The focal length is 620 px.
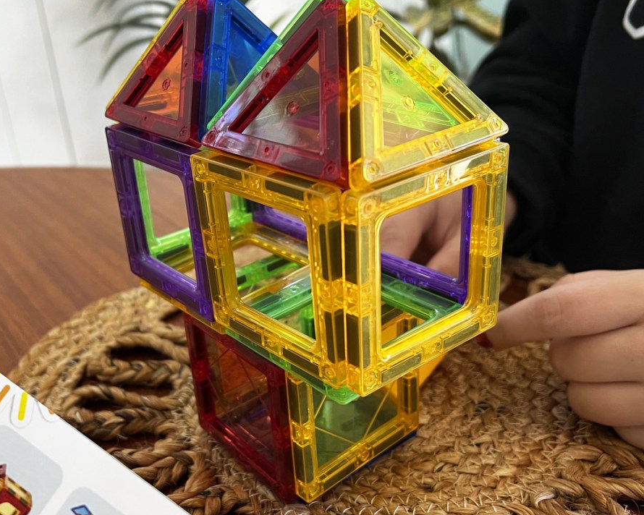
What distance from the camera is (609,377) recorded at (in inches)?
14.3

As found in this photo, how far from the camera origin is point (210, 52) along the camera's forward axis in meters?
0.32

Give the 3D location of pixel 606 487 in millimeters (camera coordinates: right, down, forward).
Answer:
(147, 119, 328)

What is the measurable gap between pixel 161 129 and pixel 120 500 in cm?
19

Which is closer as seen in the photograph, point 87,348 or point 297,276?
point 297,276

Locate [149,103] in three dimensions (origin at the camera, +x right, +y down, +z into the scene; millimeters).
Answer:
(-98, -88, 350)

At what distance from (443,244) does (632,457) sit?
24cm

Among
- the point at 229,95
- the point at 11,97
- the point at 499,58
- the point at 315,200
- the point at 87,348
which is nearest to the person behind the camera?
the point at 315,200

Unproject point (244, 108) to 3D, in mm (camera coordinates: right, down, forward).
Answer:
(-37, -70, 291)

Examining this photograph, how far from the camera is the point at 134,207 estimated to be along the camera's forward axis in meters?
0.39

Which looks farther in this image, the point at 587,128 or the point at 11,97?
the point at 11,97

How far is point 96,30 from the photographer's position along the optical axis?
1501 mm

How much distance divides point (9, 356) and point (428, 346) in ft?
1.08

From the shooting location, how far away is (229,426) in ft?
1.26

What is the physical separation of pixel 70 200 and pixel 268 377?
53 centimetres

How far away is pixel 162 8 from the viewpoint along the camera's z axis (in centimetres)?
160

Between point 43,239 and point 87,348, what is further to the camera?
point 43,239

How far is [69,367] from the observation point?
435 mm

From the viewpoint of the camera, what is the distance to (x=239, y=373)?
385mm

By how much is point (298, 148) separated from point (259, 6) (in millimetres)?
1623

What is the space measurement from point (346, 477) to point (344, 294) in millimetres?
140

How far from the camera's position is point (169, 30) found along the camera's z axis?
1.09 feet

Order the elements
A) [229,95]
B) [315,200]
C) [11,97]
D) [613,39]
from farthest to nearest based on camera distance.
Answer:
[11,97] > [613,39] > [229,95] > [315,200]
